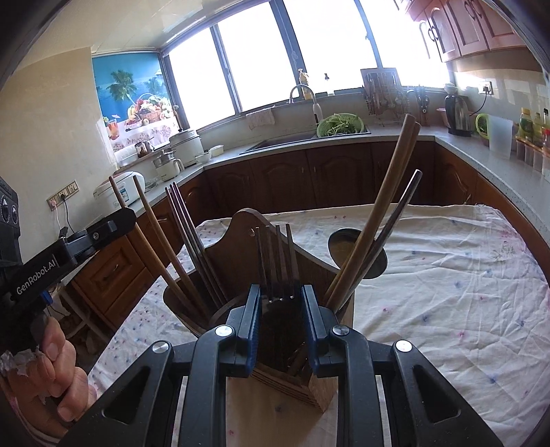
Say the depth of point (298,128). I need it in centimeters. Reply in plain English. Point (298,128) is at a depth of 149.4 cm.
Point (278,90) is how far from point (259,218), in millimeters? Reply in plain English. As the crow flies, point (259,218) to point (278,90) is 1882 mm.
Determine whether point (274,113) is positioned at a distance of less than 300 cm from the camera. yes
